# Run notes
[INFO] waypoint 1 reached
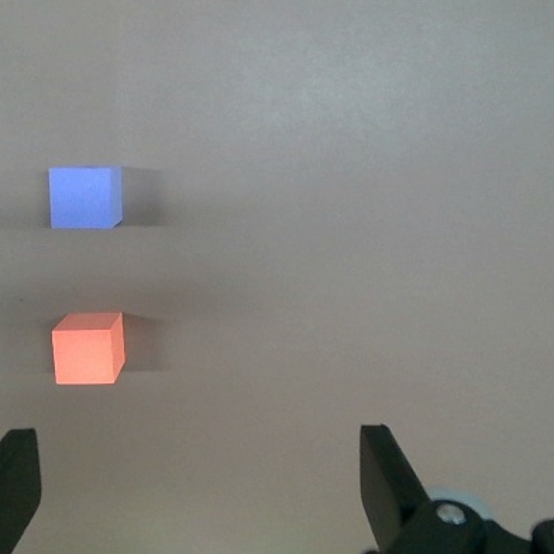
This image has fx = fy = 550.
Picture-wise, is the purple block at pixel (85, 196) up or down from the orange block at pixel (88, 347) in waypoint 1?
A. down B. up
B
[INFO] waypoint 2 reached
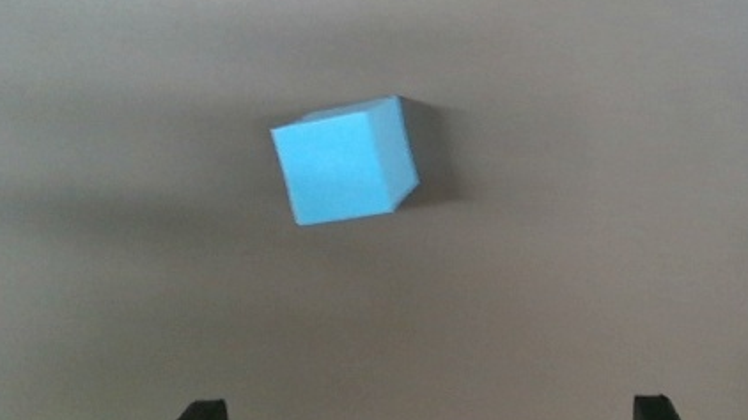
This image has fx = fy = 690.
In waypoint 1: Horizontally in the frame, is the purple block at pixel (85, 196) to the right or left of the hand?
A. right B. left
B
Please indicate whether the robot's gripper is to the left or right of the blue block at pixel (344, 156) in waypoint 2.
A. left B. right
B
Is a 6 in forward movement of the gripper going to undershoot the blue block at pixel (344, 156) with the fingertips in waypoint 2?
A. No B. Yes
B
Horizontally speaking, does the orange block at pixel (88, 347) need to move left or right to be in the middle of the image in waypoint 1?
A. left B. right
B
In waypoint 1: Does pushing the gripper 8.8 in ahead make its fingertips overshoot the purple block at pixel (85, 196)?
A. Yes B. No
B
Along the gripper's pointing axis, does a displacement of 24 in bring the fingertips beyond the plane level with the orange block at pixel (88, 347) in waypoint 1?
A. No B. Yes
B
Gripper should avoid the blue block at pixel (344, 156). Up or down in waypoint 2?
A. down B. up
A
